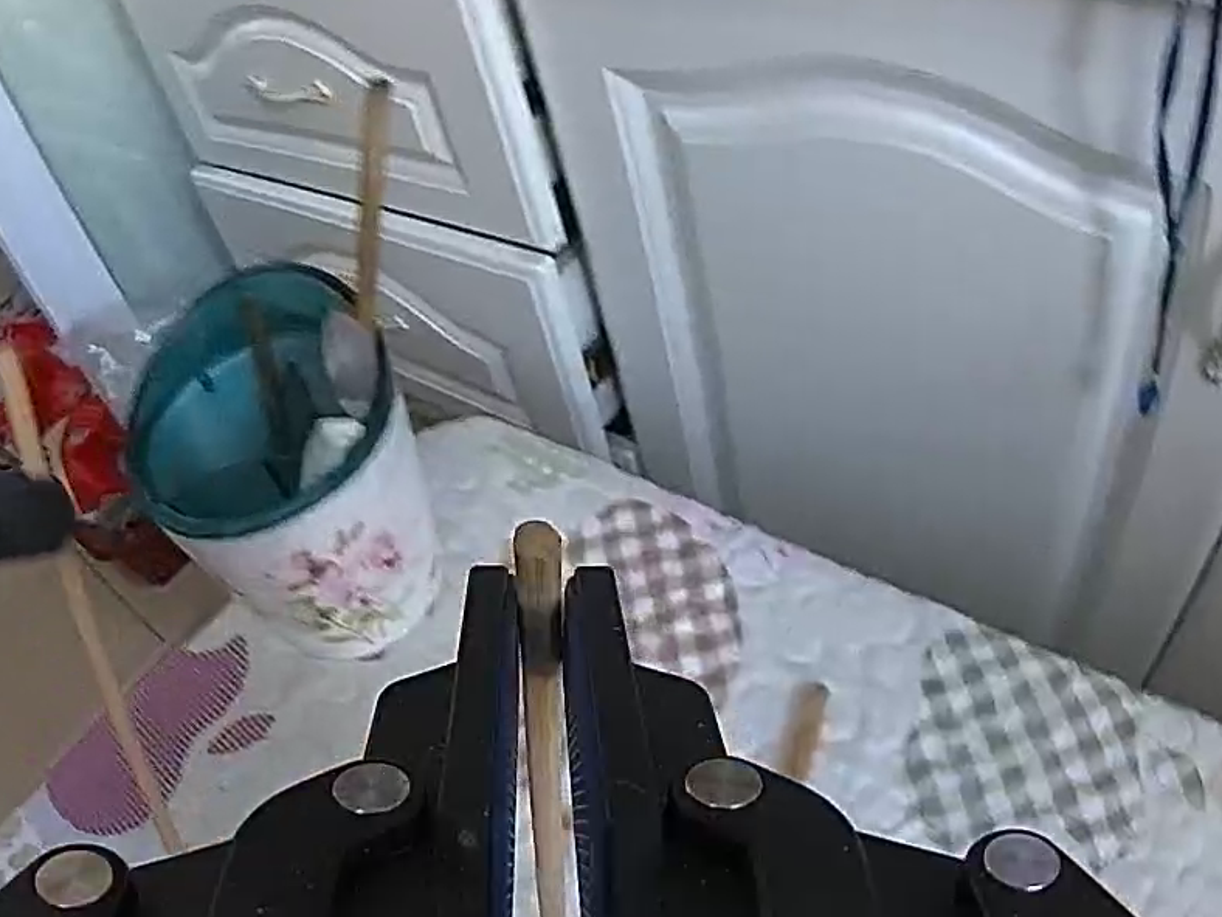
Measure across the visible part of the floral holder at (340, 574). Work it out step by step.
True size ~ 16.9 cm
Opposite edges: (216, 283), (330, 647)
Apparent size = sqrt((330 - 216)**2 + (647 - 283)**2) = 381 px
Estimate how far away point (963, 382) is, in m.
0.49
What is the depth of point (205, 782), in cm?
38.6
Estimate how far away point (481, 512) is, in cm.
46.9
